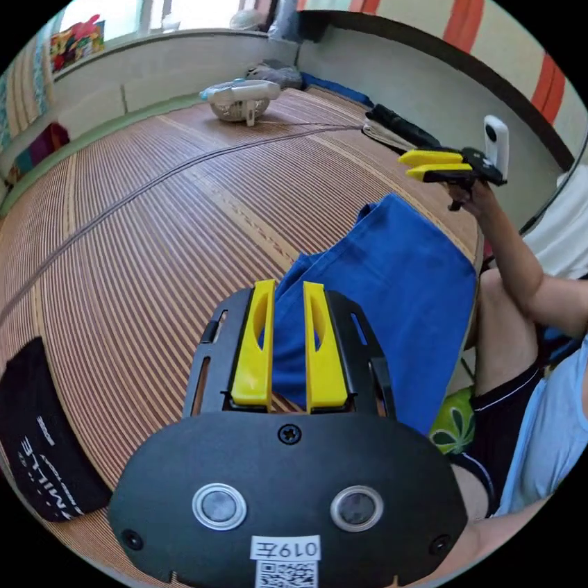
The depth at the surface at (174,314) is 11 in.
The segment joining the surface at (421,297) and the surface at (133,400) has a length of 24 in.
The z-distance from the camera to the surface at (133,400) is 9 in.
The range from the camera to the surface at (362,262) is 16 in.
From the lens, the surface at (421,297) is about 16 in away.
The camera is separated from the surface at (443,366) by 13 in.
